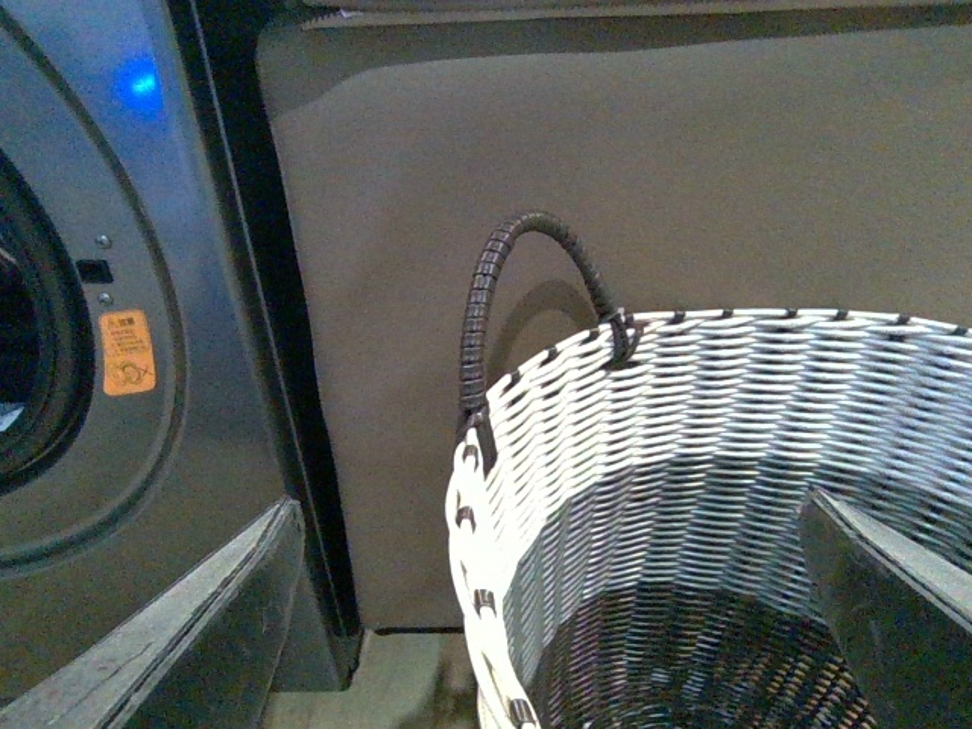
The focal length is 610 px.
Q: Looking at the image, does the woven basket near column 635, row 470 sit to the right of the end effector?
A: yes
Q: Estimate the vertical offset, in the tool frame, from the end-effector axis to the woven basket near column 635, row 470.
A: It's 21.8 cm down.
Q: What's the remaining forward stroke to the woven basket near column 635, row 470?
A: 27.6 cm more.
